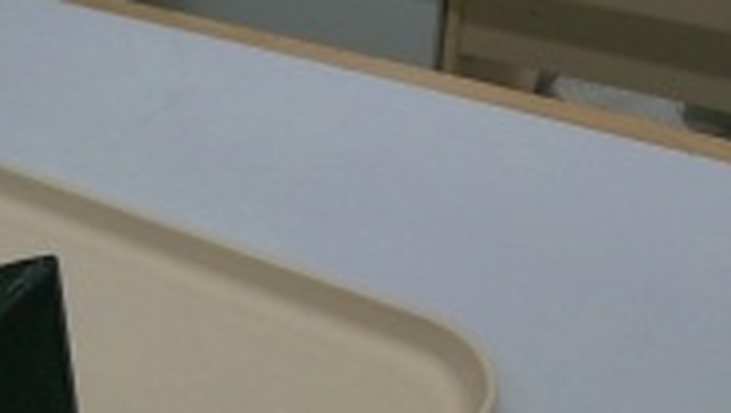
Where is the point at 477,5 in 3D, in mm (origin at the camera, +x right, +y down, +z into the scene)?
(199, -354, 1522)

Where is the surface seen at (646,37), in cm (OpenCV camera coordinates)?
(46.1, -27.7, 139.9)

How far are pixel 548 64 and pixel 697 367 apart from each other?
129.5 centimetres

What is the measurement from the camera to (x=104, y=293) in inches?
10.94

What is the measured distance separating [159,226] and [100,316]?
0.044 metres

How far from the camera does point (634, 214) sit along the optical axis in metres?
0.358

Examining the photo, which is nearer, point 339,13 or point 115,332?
point 115,332

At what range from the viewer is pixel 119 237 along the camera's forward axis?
0.999 ft

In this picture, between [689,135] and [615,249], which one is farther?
[689,135]

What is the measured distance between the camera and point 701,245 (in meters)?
0.337

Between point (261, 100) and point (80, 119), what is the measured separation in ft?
0.299

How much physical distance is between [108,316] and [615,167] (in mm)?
246

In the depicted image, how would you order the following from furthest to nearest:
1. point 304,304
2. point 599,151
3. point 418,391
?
point 599,151
point 304,304
point 418,391

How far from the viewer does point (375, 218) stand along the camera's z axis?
341mm

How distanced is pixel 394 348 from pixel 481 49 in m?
1.350

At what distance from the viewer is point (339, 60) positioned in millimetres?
576

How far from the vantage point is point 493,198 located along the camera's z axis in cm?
36.5

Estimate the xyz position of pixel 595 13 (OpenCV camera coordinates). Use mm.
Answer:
(383, -321, 1425)

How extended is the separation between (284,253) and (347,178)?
7.1 centimetres

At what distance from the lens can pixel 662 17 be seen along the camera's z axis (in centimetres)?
137.6

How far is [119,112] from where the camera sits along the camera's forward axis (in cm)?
42.8

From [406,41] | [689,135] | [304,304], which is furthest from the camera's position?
[406,41]

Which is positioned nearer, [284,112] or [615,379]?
[615,379]
